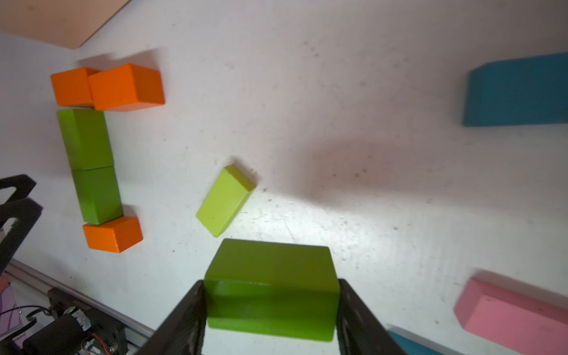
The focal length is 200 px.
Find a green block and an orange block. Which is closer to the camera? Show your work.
Green block: at (271, 284), depth ≈ 8.8 cm
Orange block: at (125, 88), depth ≈ 17.1 cm
Depths: 8.8 < 17.1
Closer to the camera: green block
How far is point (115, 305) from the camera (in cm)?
31.0
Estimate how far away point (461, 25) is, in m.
0.11
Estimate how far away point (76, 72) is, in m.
0.19
